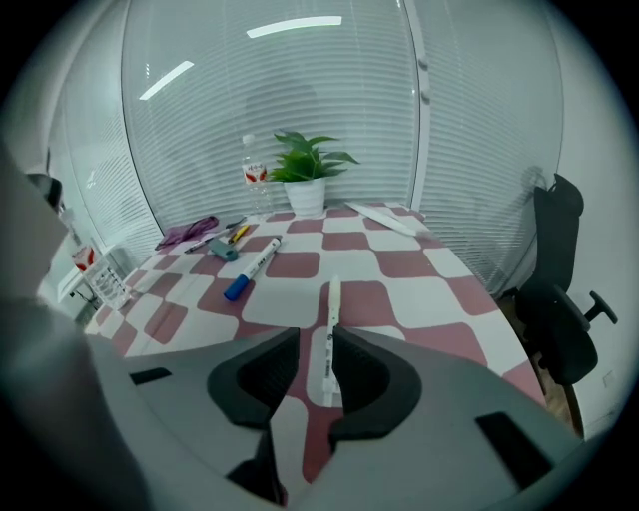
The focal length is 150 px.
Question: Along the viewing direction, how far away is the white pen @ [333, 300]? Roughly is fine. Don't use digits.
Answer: sixteen centimetres

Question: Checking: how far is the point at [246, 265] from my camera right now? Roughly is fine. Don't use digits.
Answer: twenty-five centimetres

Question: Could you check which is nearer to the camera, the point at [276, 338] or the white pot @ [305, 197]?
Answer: the point at [276, 338]

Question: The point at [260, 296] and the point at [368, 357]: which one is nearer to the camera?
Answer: the point at [368, 357]

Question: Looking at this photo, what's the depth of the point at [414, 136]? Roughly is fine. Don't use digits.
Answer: thirty-four centimetres

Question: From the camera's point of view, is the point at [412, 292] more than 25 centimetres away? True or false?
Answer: false

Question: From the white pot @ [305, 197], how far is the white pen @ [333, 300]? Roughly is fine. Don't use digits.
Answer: twenty-six centimetres

